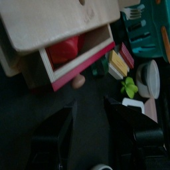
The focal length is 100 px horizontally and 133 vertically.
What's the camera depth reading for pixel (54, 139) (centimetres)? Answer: ~6.9 centimeters
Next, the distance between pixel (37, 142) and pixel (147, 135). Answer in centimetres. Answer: ~7.5 centimeters
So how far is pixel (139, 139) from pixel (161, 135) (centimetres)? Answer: ~1.5 centimeters
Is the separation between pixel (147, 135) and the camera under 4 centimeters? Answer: no
